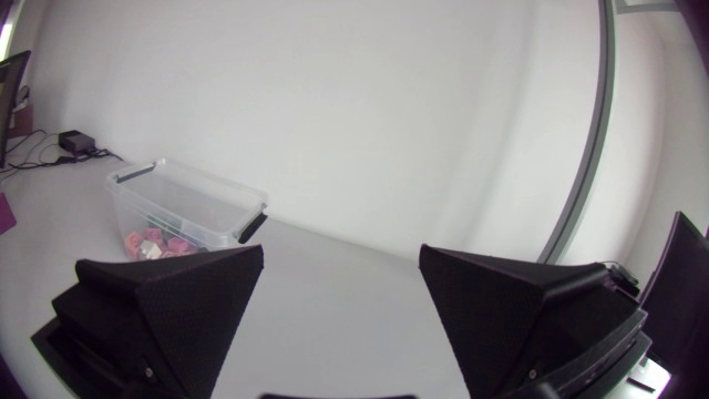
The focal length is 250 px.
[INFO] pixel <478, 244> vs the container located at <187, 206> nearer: The container located at <187, 206>
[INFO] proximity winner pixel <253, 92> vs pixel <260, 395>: Pixel <260, 395>
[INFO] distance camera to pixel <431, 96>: 632 mm
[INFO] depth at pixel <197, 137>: 686 mm
